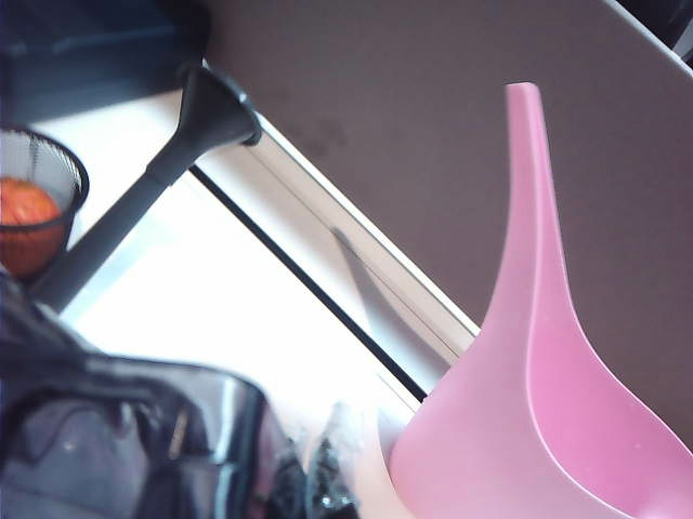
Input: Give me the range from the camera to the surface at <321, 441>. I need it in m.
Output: It's about 0.429 metres away.
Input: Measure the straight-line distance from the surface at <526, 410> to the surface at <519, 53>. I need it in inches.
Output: My estimate is 11.8 inches.
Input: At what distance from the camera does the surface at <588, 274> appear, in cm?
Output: 48.4 centimetres, roughly.
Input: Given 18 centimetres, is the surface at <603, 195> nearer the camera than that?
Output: Nope.
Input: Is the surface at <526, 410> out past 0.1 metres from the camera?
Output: Yep.
